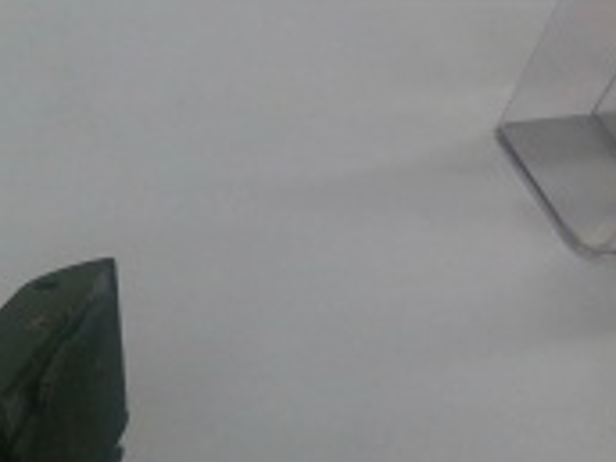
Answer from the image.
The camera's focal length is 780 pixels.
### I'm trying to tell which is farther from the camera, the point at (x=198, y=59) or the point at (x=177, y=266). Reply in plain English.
It would be the point at (x=198, y=59).

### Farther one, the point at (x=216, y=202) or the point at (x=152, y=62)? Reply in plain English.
Probably the point at (x=152, y=62).

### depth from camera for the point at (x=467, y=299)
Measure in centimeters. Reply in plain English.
The camera is 20.9 centimeters from the point at (x=467, y=299).

